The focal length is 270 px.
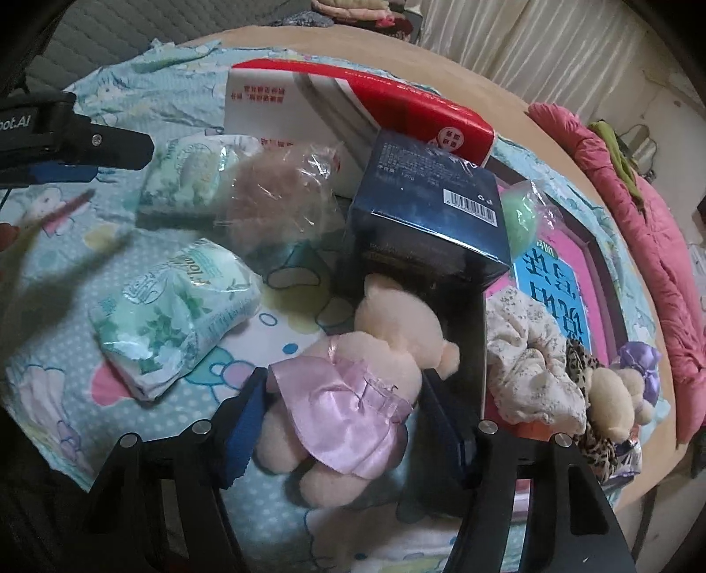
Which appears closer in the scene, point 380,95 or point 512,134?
point 380,95

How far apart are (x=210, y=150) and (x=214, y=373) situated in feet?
0.423

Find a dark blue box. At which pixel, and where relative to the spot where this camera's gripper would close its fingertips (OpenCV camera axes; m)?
(424, 212), offset (0.030, -0.073, -0.026)

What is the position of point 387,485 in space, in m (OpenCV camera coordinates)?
(0.018, 0.084, 0.103)

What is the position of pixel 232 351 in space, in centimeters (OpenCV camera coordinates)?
(-5.4, 2.3, 11.8)

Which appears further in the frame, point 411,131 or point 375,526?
point 411,131

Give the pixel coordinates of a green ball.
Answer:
[523, 216]

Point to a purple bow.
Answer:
(648, 362)

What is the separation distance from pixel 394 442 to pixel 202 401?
81 mm

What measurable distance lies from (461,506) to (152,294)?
5.93 inches

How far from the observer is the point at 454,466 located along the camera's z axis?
68mm

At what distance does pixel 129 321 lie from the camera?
82mm

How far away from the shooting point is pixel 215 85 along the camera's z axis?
0.240 m

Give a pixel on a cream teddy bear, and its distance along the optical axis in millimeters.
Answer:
(397, 326), 110 millimeters

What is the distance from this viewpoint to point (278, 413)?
89mm

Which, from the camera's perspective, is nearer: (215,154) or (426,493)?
(426,493)

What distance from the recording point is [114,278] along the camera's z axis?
0.113 metres

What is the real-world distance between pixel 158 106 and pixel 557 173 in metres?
0.725

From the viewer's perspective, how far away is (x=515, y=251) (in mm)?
170

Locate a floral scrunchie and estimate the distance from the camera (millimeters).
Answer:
(530,366), 110 millimeters

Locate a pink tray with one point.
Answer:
(587,247)

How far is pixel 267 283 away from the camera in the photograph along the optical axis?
0.144 m

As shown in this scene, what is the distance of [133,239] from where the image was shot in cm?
12.9
